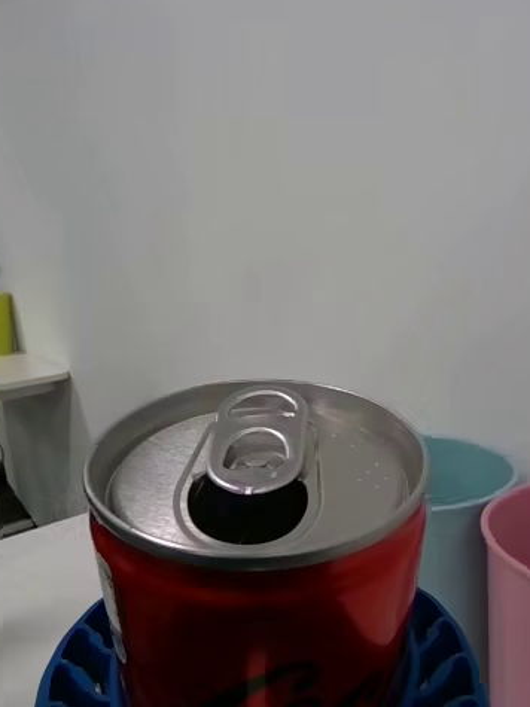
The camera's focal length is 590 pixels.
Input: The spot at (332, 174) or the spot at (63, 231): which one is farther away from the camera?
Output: spot at (63, 231)
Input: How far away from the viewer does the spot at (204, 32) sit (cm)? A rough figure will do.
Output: 80
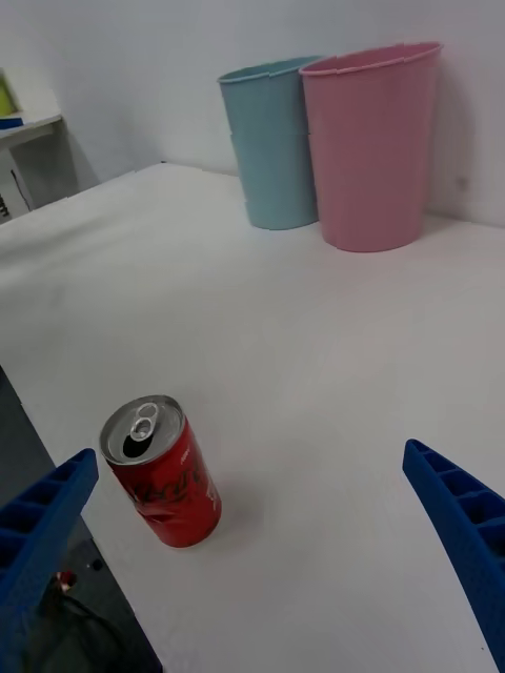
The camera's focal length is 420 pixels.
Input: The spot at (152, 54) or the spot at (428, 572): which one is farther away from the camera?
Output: spot at (152, 54)
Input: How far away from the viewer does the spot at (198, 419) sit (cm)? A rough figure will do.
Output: 38
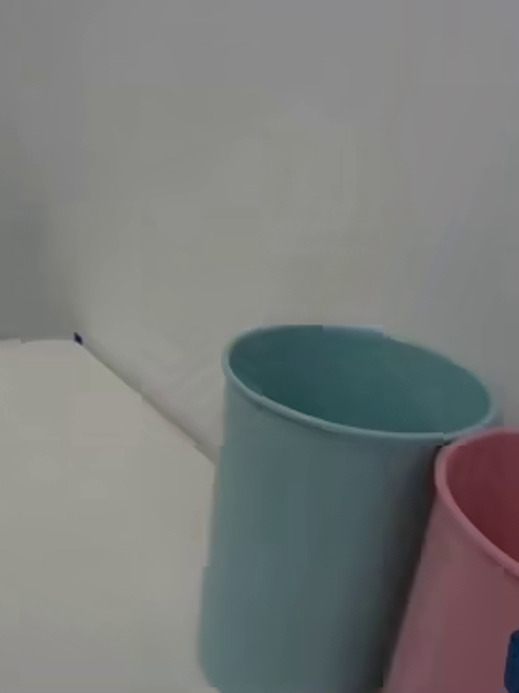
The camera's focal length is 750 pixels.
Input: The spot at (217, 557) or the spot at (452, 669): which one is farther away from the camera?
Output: spot at (217, 557)
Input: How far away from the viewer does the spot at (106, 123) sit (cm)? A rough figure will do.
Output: 89
